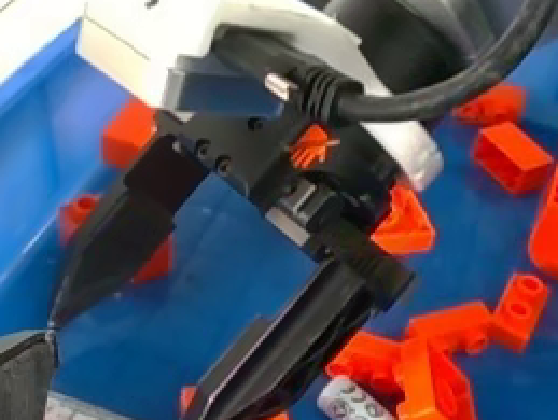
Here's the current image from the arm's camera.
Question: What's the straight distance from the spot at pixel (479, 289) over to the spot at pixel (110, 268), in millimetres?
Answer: 137 millimetres

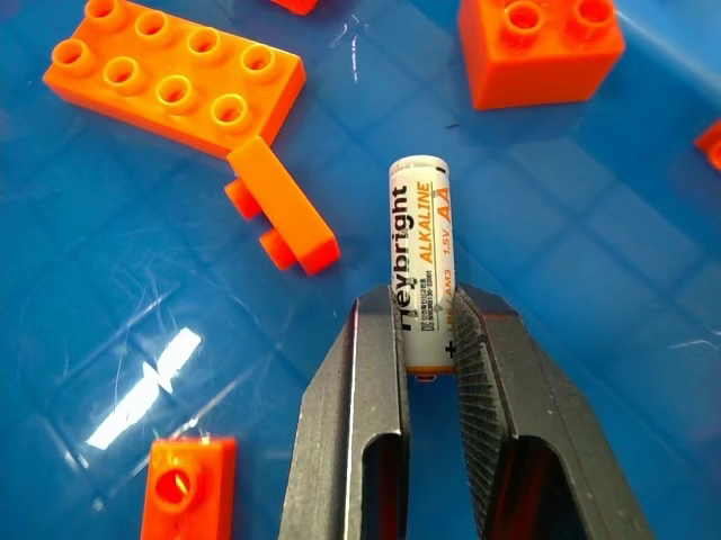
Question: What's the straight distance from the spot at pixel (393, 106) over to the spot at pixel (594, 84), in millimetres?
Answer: 54 millimetres

